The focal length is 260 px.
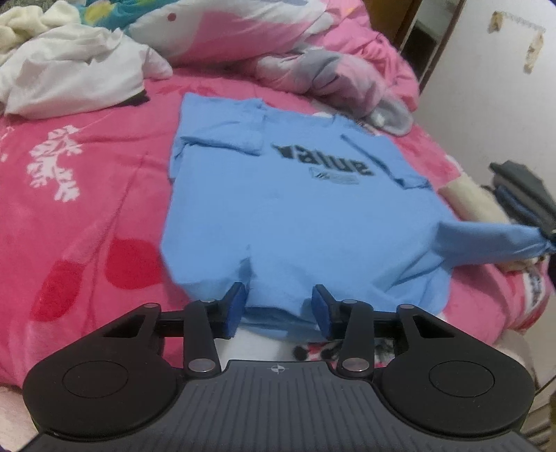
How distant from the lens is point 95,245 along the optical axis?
6.15 inches

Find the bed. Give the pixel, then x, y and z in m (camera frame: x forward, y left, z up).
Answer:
(86,209), at (0.175, 0.162, 0.017)

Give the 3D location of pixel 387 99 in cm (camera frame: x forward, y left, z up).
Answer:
(63.4, -30.9, 37.2)

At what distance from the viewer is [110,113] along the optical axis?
0.304 m

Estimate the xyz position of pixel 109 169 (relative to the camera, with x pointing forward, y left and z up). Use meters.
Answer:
(0.216, 0.171, 0.060)

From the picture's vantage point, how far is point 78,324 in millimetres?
118

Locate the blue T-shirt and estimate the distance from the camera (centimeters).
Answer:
(296, 215), 25.7 centimeters

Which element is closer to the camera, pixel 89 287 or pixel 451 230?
pixel 89 287

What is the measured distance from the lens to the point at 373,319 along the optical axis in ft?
0.285

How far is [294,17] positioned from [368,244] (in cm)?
60.9

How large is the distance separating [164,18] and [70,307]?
0.593 metres

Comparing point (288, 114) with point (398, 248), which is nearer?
point (398, 248)

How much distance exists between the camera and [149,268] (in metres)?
0.166

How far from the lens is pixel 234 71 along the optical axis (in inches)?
23.64

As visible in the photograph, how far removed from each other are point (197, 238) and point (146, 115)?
10.14 inches

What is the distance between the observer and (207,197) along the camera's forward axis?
0.762ft

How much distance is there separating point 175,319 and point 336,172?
0.320 meters

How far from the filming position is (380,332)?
90mm
